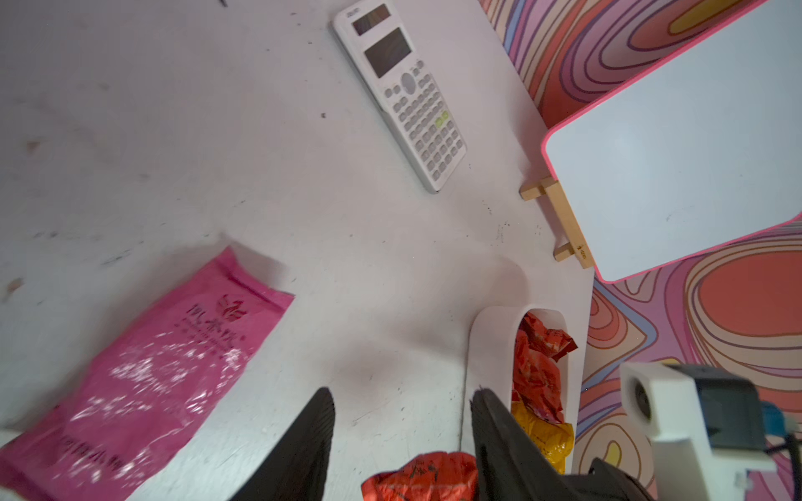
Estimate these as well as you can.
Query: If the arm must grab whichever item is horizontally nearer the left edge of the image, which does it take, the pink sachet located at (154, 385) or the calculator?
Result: the pink sachet
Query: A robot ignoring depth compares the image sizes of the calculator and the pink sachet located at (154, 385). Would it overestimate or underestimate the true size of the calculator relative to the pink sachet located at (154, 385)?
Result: underestimate
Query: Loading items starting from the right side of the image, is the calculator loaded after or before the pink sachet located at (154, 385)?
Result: before
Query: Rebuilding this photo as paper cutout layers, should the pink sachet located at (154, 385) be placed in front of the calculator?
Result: yes
